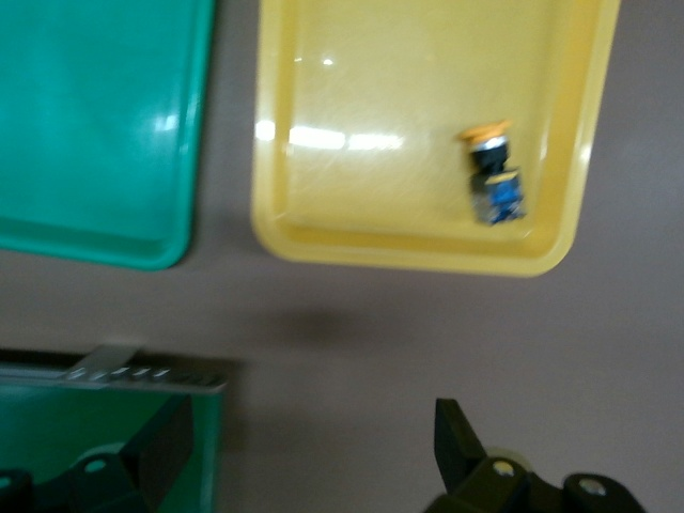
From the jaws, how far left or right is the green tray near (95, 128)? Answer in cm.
18.5 centimetres to the left.
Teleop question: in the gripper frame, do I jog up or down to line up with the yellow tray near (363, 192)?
Up.
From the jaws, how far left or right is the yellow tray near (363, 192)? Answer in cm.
2.9 centimetres to the right.
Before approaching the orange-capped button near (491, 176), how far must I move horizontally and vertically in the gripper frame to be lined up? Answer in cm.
12.7 centimetres to the right, 10.4 centimetres up.
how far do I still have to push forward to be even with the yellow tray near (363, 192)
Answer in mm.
197 millimetres.
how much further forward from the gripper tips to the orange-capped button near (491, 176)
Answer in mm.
172 millimetres.
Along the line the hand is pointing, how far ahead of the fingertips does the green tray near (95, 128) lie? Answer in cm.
18.0 centimetres.
